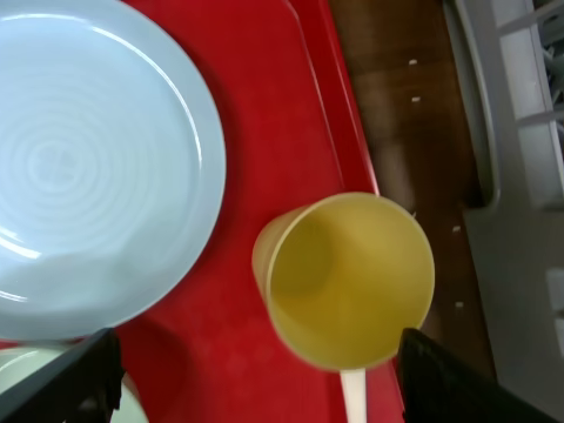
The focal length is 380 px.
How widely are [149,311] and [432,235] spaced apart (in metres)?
0.192

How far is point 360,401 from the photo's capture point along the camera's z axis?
0.243m

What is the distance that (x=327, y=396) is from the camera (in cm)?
24.9

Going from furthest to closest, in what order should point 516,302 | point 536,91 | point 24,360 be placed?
1. point 516,302
2. point 536,91
3. point 24,360

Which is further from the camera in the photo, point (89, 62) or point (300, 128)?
point (300, 128)

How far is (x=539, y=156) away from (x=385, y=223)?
11.0cm

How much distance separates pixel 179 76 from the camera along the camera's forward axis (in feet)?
0.676

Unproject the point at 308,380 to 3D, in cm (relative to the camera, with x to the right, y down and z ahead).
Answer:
(1.7, 10.9, 24.6)

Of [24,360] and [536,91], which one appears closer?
[24,360]

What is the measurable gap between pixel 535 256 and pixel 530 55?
113 mm

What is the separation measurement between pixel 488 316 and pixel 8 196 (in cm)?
31.6

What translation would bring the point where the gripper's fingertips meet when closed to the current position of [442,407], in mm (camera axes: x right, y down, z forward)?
(37, 4, -19)

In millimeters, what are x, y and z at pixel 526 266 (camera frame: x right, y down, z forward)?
(149, 33, 238)

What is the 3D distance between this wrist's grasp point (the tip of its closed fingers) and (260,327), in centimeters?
14.8

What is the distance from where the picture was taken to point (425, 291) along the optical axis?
166 millimetres

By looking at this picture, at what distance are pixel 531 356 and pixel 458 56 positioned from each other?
201 mm

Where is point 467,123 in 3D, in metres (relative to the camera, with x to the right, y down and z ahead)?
(0.128, -0.061, 0.270)

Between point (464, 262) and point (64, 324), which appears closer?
point (64, 324)

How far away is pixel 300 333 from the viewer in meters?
0.174

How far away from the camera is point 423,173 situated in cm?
26.4

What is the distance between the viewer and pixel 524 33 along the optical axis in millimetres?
205

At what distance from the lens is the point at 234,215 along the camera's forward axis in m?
0.232

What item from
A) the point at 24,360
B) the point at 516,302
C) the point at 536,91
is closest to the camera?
the point at 24,360

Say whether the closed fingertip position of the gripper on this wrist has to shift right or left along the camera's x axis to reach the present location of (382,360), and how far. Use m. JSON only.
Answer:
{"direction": "right", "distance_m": 0.048}

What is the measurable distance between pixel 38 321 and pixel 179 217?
9.1 centimetres

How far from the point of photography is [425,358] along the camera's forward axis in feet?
0.267

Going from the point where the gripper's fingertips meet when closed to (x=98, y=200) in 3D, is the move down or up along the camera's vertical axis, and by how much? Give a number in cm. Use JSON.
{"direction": "up", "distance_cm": 4.0}
